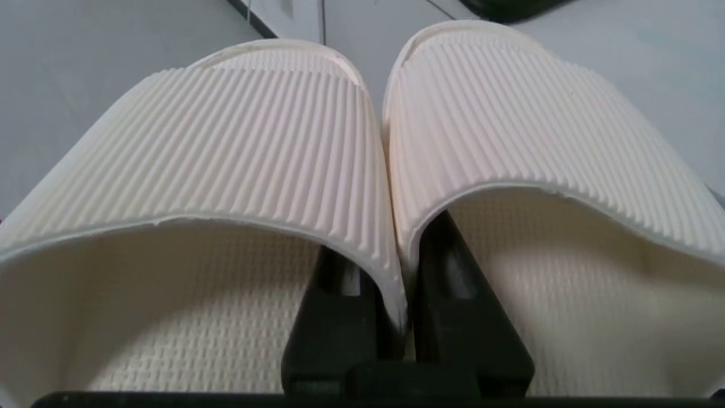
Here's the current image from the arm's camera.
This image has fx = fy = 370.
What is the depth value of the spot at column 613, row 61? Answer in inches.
12.4 inches.
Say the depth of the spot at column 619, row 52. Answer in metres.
0.320 metres.
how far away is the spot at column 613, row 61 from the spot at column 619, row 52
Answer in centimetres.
1.4 centimetres.
